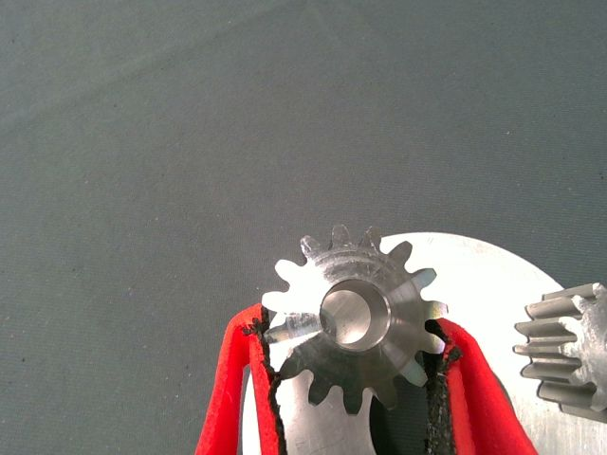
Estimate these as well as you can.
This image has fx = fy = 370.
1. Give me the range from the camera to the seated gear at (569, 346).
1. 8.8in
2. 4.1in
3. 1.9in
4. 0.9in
2.
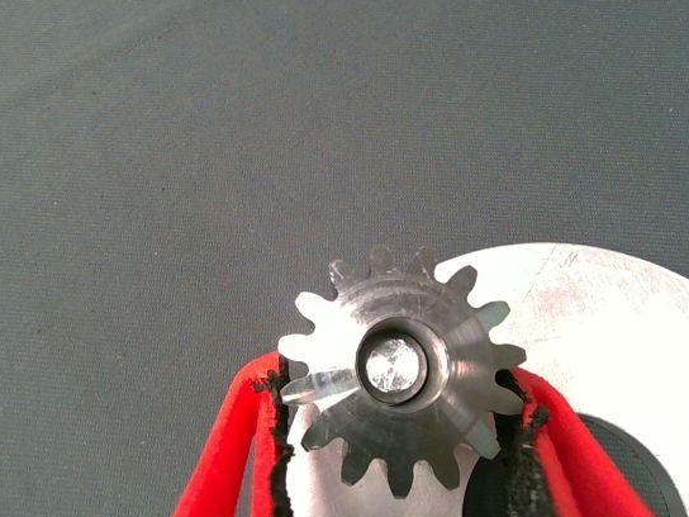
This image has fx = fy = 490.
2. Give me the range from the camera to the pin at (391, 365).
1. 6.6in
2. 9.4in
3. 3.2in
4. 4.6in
3.
